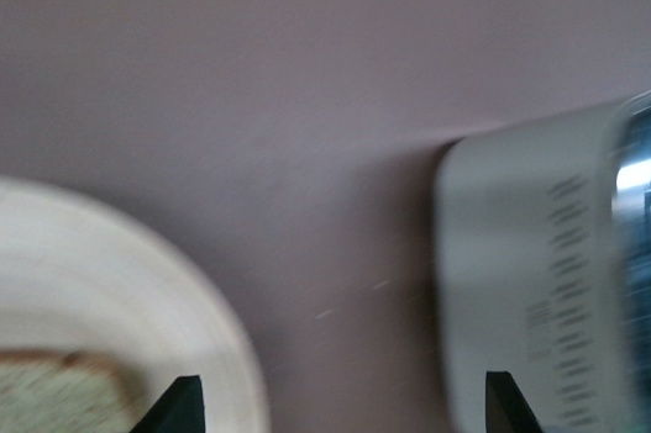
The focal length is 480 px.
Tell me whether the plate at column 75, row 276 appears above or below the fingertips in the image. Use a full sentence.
The plate at column 75, row 276 appears above the fingertips in the image.
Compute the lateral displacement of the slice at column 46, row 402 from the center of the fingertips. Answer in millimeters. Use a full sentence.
To line the gripper up with the slice at column 46, row 402, it needs to move 166 millimeters left.
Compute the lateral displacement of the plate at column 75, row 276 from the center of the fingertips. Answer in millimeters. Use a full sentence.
To line the gripper up with the plate at column 75, row 276, it needs to move 145 millimeters left.
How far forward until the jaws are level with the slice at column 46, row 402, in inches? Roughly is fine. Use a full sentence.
Counting only the direction the gripper points, the slice at column 46, row 402 is ahead of the jaw tips by 3 inches.
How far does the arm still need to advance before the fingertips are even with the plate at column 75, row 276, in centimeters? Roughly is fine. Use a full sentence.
The fingertips would draw level with the plate at column 75, row 276 after a forward move of 9 centimeters.
